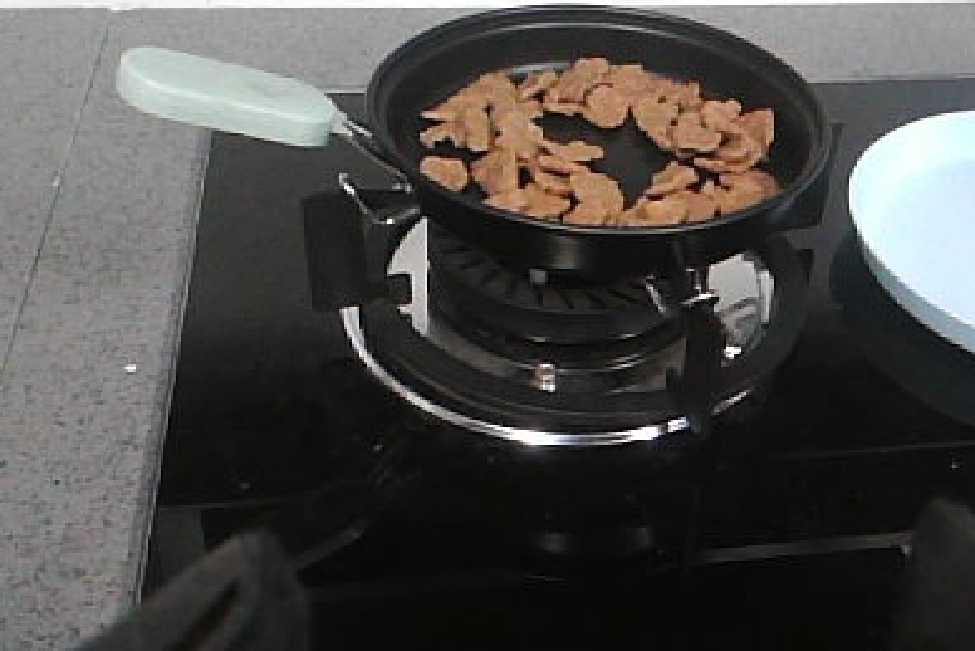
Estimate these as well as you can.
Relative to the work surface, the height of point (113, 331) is 0 millimeters.
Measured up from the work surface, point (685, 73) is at 72 millimeters.
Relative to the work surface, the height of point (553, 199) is 71 millimeters.
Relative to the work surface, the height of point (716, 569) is 0 millimeters.
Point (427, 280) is 24 millimeters above the work surface.
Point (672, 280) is 63 millimeters above the work surface.
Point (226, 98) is 116 millimeters above the work surface.
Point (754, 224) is 83 millimeters above the work surface.
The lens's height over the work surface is 307 millimeters.
